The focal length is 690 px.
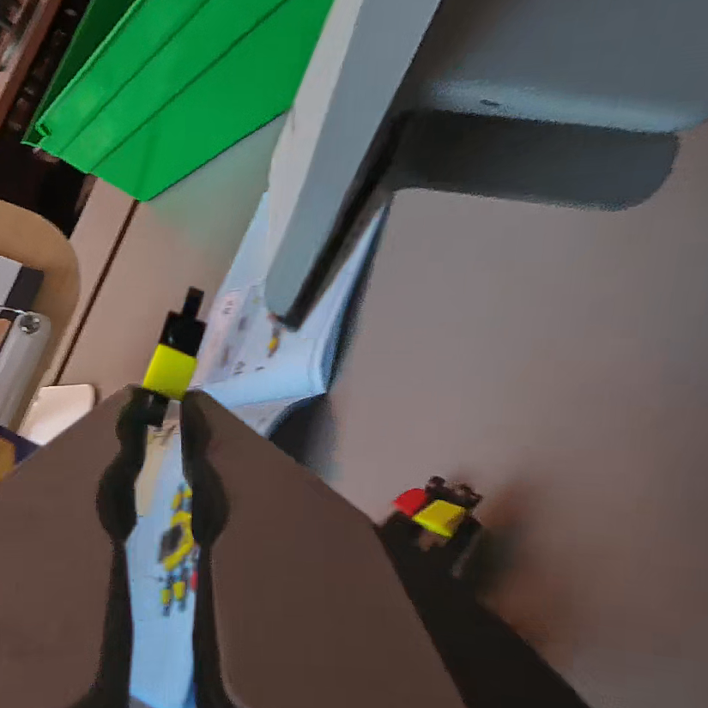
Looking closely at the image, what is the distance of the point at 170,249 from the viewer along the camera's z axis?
1.507 ft

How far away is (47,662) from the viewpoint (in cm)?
6.5

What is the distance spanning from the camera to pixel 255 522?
0.305ft

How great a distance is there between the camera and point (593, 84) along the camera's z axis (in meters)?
0.122

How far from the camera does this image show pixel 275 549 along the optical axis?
0.088 m

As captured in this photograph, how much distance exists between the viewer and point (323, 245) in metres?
0.121

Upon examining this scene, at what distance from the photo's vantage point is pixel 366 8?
0.376ft

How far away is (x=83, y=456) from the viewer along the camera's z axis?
0.100 metres

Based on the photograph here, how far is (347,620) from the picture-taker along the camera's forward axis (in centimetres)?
8.0
